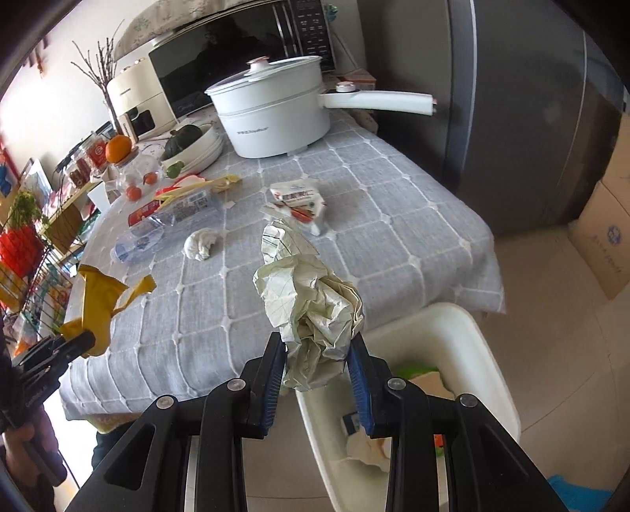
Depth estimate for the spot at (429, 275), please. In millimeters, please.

234 millimeters.

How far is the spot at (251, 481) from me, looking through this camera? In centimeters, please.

38 centimeters.

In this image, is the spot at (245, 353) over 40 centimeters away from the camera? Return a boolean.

False

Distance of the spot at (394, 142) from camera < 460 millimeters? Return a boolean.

False

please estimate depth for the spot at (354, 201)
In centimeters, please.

31 centimeters.

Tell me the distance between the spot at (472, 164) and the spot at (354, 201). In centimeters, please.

29 centimeters.

